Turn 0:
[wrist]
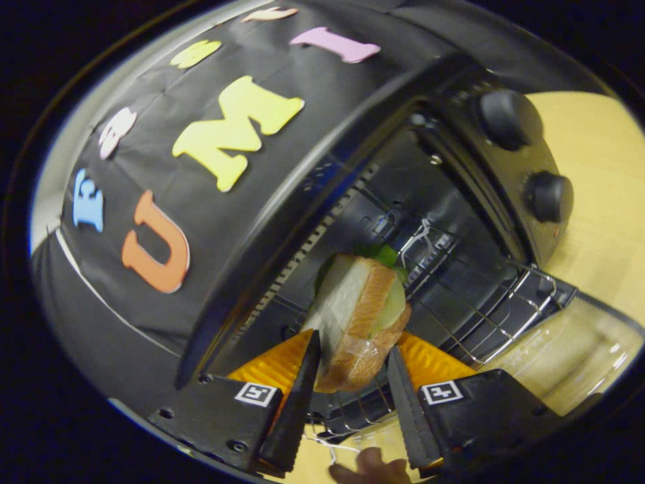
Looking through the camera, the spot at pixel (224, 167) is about 20.8 inches away.
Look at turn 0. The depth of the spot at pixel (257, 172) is 20.7 inches.
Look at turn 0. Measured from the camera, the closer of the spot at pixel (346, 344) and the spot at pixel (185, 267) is the spot at pixel (346, 344).
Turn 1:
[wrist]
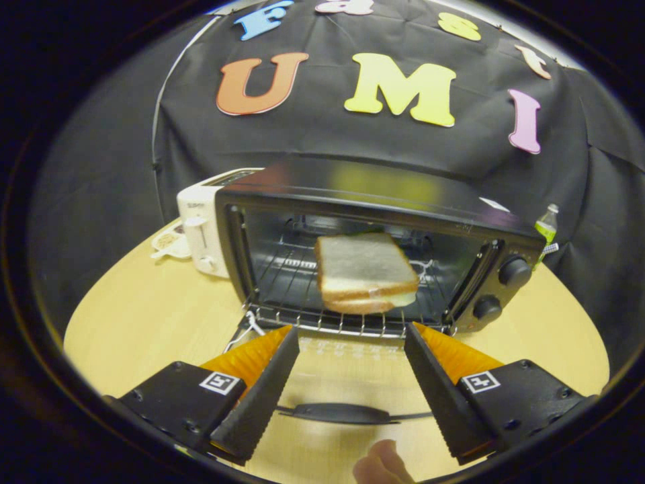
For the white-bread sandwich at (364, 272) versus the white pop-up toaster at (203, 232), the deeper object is the white pop-up toaster.
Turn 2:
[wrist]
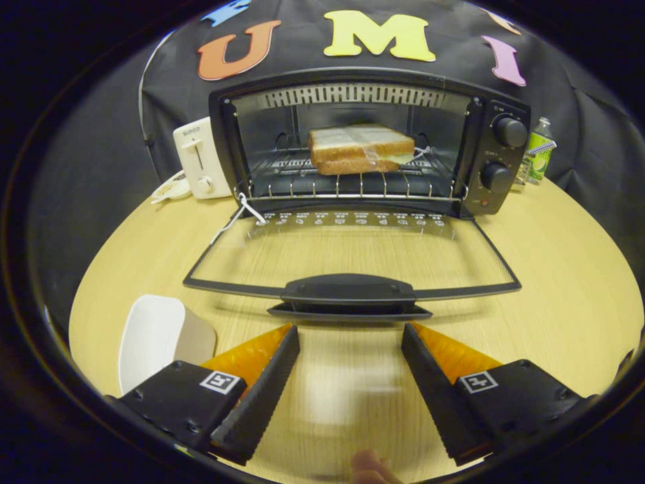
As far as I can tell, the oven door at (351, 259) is 7.5 inches from the camera.
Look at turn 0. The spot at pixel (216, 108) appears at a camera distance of 20.0 inches.
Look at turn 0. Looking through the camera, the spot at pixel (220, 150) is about 20.6 inches away.
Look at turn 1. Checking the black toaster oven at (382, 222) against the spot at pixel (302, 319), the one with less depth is the black toaster oven at (382, 222).
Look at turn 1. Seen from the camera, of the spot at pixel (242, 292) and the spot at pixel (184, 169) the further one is the spot at pixel (184, 169).
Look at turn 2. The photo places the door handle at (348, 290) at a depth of 5.1 inches.
